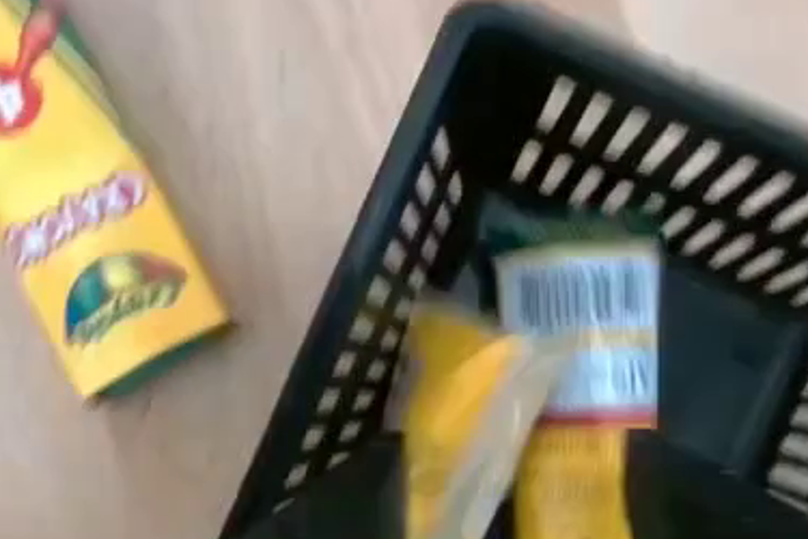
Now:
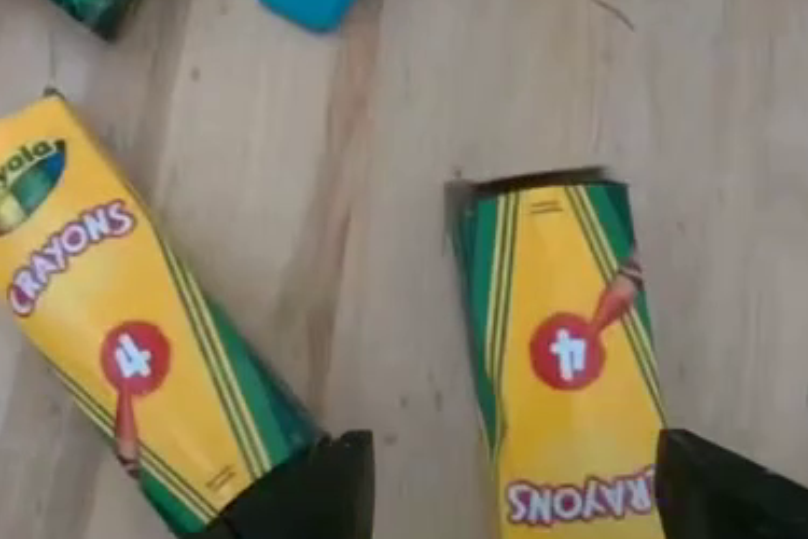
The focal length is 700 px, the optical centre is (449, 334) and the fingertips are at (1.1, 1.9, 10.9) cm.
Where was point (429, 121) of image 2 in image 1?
out of view
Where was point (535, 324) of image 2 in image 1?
out of view
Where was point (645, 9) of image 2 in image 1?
out of view
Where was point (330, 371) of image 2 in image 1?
out of view
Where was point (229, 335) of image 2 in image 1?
out of view
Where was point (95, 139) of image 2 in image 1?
out of view
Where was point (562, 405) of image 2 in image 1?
[18, 146]
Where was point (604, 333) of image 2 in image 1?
[34, 69]
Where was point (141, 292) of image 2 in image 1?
out of view
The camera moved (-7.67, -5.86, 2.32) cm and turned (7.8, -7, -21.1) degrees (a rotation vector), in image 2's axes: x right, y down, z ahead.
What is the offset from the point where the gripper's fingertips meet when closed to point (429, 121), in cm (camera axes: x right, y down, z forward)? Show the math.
Match in image 1: out of view, so can't triangulate
Depth by eye ≈ 16.4 cm
Right of the camera = (x - centre x) * depth / focal length = (429 - 449) * 16.4 / 700 = -0.5 cm
Down from the camera = (y - centre y) * depth / focal length = (121 - 334) * 16.4 / 700 = -5.0 cm
Offset = (right, down, depth) - fingertips = (-0.5, -5.0, 16.4) - (1.1, 1.9, 10.9) = (-1.6, -6.9, 5.5) cm
Between the fingers? no
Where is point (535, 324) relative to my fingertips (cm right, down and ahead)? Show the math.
Match in image 1: out of view, so can't triangulate
Depth by eye ≈ 13.8 cm
Right of the camera = (x - centre x) * depth / focal length = (535 - 449) * 13.8 / 700 = 1.7 cm
Down from the camera = (y - centre y) * depth / focal length = (324 - 334) * 13.8 / 700 = -0.2 cm
Offset = (right, down, depth) - fingertips = (1.7, -0.2, 13.8) - (1.1, 1.9, 10.9) = (0.6, -2.1, 2.9) cm
Between the fingers? no
